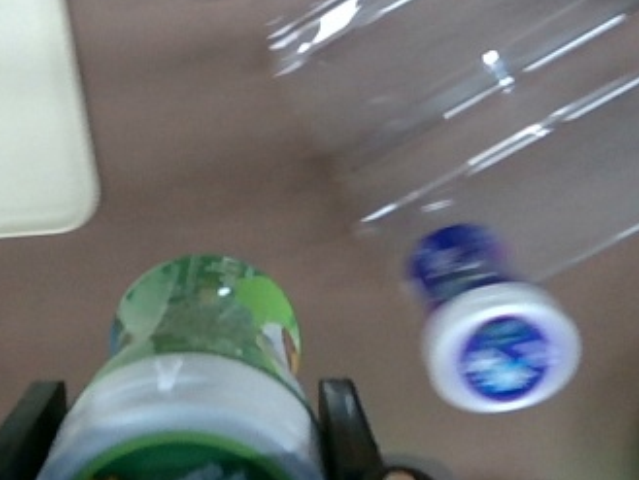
Operator: What is the distance between the camera and the gum at <197, 432> in centimeters?
Robot: 12.5cm
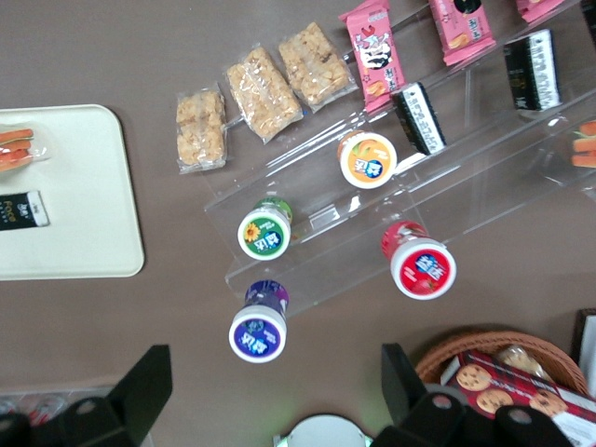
Operator: What is the distance between the camera and the green gum at <264, 229> in centimeters?
Robot: 37.8cm
